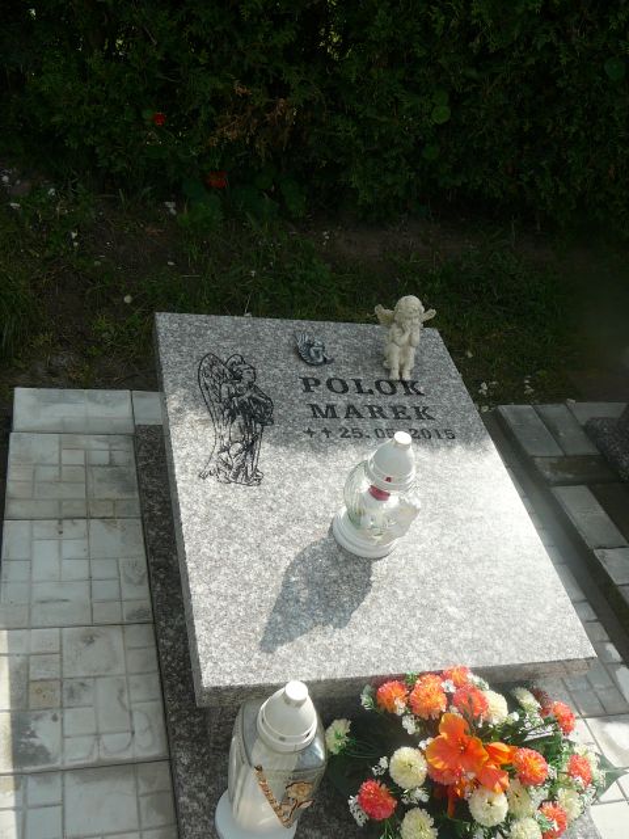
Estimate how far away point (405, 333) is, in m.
1.667
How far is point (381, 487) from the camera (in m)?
1.283
